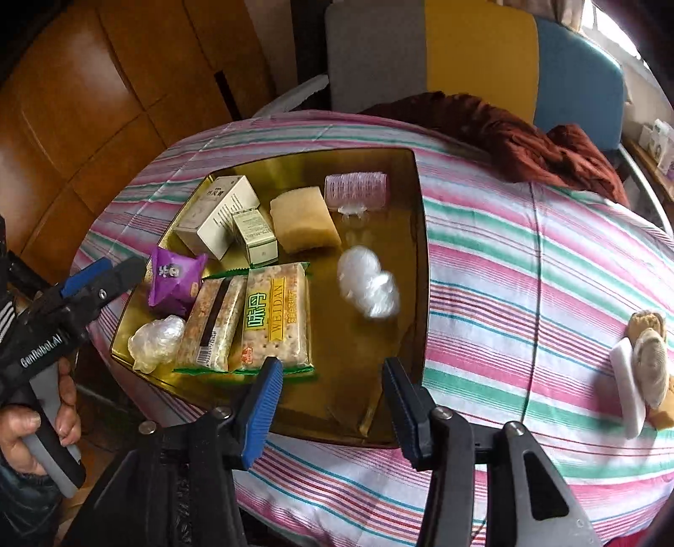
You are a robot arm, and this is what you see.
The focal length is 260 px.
sensor-to-blurred white plastic ball at [369, 282] distance - 18.8 cm
point-to-point distance the cream box at [217, 215]–the pink hair roller at [356, 187] - 15.3 cm
estimated depth of the cream box at [217, 215] - 25.8 cm
range to the small green box at [255, 236] - 23.2 cm
the dark red cloth at [527, 139]-the point at [176, 466] closer to camera - The point at [176, 466]
the yellow sponge at [303, 219] depth estimate - 23.6 cm
